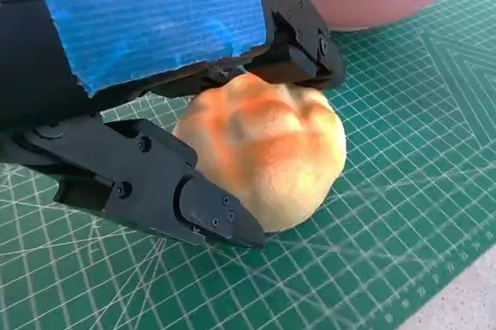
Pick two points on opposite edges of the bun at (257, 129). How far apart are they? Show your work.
Physical span ~ 6.4 cm
Opposite edges: (213, 88), (326, 193)
Apparent span = sqrt((326 - 213)**2 + (193 - 88)**2) = 154 px
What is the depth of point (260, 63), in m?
0.115
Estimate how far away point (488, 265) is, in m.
0.151
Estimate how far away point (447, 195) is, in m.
0.173
